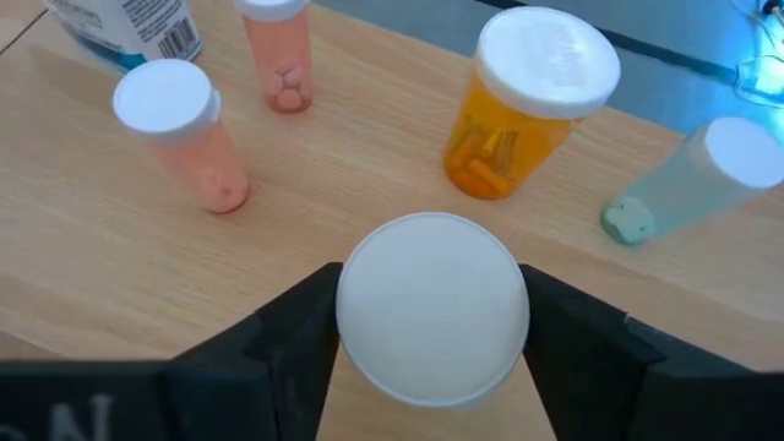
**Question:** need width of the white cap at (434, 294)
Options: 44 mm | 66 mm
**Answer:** 44 mm

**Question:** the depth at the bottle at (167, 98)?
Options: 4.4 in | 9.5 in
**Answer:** 4.4 in

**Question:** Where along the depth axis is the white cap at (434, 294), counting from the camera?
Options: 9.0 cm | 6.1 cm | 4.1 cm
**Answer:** 9.0 cm

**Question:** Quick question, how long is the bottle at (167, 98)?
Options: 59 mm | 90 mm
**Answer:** 59 mm

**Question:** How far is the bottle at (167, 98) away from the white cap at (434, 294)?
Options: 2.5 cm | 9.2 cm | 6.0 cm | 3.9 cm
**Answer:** 9.2 cm

